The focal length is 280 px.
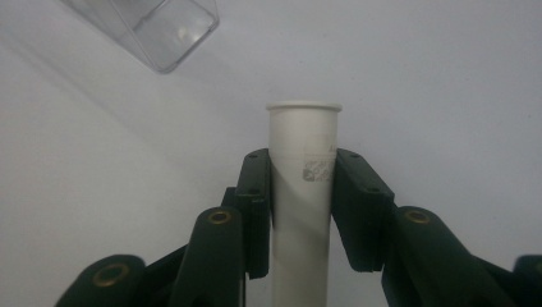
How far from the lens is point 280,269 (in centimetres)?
9.0

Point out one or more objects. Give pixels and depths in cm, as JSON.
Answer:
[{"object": "white tube", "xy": [302, 186], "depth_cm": 8.7}]

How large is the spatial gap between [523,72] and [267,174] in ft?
0.74

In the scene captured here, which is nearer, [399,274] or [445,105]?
[399,274]

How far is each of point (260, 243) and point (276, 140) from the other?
0.109 ft

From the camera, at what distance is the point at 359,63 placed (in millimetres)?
195

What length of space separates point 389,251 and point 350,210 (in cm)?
1.4

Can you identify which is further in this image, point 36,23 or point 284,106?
point 36,23

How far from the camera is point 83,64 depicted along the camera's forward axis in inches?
7.25

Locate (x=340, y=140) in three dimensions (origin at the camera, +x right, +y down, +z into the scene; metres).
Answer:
(0.045, -0.009, 0.179)

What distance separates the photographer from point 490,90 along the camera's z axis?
0.20 meters

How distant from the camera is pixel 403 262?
0.06 meters

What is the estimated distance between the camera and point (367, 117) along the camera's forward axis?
0.18 metres

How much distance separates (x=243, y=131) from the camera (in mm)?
177

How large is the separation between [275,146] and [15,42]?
209 millimetres

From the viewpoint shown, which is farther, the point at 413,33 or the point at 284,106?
the point at 413,33

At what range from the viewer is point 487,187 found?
0.576ft

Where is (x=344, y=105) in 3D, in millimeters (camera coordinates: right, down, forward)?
(49, -32, 186)
